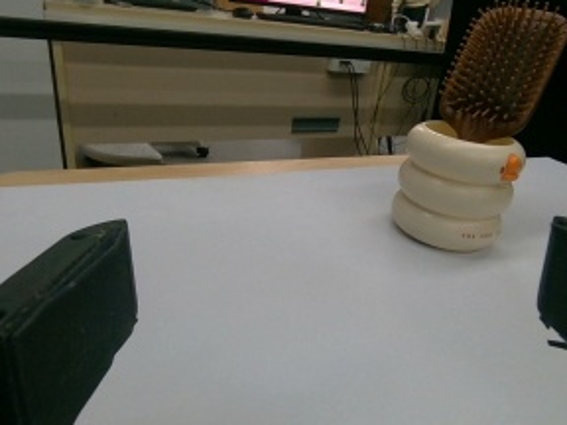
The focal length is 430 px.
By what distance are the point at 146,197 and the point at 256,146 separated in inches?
61.60

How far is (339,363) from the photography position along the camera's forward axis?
0.246 meters

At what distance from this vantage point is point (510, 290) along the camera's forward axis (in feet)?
1.093

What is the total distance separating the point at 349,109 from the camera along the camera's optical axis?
5.586 ft

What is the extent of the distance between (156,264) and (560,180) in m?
0.585

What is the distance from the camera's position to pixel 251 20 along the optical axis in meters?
1.411

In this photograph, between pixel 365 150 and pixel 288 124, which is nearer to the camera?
pixel 288 124

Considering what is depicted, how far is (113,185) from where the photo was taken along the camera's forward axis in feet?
1.421

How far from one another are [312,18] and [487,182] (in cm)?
158.1

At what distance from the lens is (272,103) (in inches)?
62.06

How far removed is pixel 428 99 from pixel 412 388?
177.4 centimetres

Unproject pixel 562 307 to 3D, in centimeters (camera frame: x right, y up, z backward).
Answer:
(5.5, -1.9, -8.2)

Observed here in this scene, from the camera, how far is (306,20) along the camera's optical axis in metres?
1.678

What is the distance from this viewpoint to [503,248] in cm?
39.7

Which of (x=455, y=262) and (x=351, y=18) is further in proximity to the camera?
(x=351, y=18)

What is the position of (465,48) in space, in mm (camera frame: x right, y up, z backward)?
(171, 154, -393)

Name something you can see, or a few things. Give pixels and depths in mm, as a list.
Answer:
- cream ribbed cup [455,191]: 354 mm
- brown wooden hairbrush [503,69]: 366 mm
- wooden desk [219,91]: 1480 mm

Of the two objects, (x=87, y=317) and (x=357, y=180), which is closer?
(x=87, y=317)
